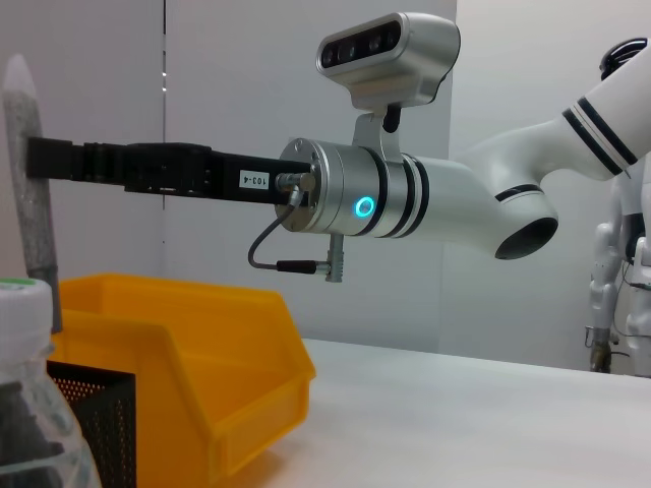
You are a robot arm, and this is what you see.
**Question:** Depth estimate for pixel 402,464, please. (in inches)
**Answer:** 18.1 in

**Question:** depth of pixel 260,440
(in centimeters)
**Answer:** 41.4 cm

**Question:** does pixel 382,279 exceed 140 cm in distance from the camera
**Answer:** No

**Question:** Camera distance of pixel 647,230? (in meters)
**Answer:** 1.683 m

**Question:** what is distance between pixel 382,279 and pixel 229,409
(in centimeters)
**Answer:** 37.5 cm

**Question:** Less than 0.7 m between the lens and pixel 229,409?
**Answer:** Yes

